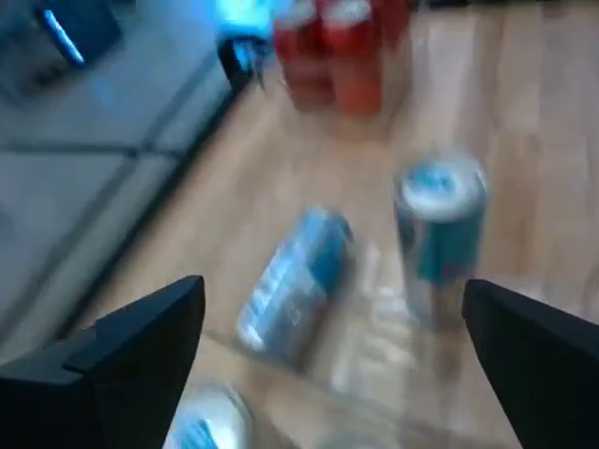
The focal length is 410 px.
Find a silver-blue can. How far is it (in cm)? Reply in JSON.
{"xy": [283, 311], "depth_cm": 30.5}
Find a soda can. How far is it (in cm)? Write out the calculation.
Position in the image: (441, 195)
Opposite edges: (399, 241), (478, 241)
Size in the image = 478 - 399 = 79 px
Real size ≈ 4.6 cm
Depth = focal length × real size / size in the image = 410 × 4.6 / 79 = 23.9 cm
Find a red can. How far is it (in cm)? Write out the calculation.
Position in the image: (350, 24)
Opposite edges: (332, 60), (380, 53)
Size in the image = √((380 - 332)² + (60 - 53)²) = 49 px
Real size ≈ 5.3 cm
Depth = focal length × real size / size in the image = 410 × 5.3 / 49 = 44.3 cm
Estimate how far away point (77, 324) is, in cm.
41.3
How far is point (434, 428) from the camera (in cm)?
27.6
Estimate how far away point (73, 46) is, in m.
3.06
